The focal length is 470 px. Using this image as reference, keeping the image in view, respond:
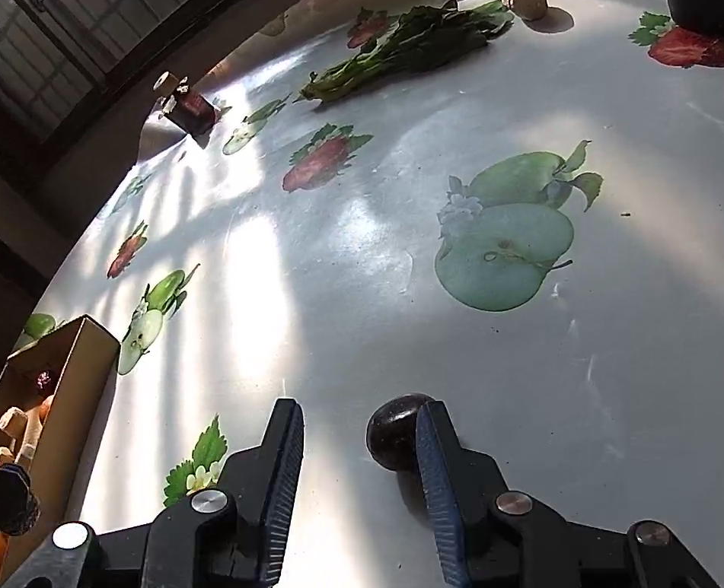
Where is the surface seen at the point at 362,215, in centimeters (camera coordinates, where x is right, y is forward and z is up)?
(0.0, 25.3, 4.3)

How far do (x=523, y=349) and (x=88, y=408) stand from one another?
29.4 centimetres

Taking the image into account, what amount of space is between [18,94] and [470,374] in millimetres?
2397

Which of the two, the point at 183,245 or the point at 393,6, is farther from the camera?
the point at 393,6

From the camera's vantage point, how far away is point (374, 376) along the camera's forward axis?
0.182 metres

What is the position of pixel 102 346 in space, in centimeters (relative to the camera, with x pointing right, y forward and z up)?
(-19.8, 31.7, -4.0)

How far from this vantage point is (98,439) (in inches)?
10.64

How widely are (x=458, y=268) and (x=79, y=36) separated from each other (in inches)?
73.12

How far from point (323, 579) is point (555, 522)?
0.332ft

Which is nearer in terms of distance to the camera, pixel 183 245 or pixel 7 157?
pixel 183 245

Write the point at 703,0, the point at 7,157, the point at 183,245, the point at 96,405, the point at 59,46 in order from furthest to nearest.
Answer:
the point at 7,157 → the point at 59,46 → the point at 183,245 → the point at 96,405 → the point at 703,0

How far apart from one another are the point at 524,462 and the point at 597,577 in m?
0.070

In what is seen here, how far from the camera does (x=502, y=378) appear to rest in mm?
152

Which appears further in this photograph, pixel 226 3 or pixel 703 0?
pixel 226 3

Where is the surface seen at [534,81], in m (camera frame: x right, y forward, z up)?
(0.104, 0.247, 0.128)

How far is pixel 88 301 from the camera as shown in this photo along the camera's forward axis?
44.8cm

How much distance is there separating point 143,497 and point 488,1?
1.554ft

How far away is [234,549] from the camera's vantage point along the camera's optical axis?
0.070m

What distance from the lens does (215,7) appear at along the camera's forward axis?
1109 millimetres

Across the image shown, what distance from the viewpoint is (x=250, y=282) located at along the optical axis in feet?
0.899

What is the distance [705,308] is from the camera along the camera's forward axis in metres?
0.122

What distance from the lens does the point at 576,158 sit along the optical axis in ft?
0.634

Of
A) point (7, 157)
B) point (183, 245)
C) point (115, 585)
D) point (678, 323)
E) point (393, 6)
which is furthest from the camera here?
point (7, 157)
